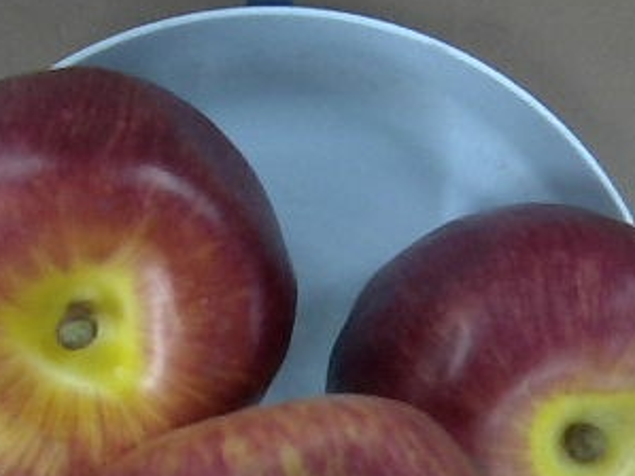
Estimate the true distance between the spot at pixel (323,440) and the spot at pixel (158,470). Give it in cm.
=> 2.2 cm
distance from the spot at pixel (544,268) to the spot at pixel (109,245) in cm?
=> 7.4 cm
What's the depth to the spot at pixel (461,126) in cm?
=> 22.1 cm
Looking at this photo, what's the depth of the spot at pixel (544,268) in cm?
=> 17.3 cm
Which is more close to camera, the spot at pixel (109,245) or the spot at pixel (376,453)?
=> the spot at pixel (376,453)
I want the depth gap: how far behind the spot at pixel (323,440) is the spot at pixel (410,190) in cm?
=> 9.9 cm
Let me know the depth of the spot at pixel (158,470). Give it in cm.
=> 12.7 cm
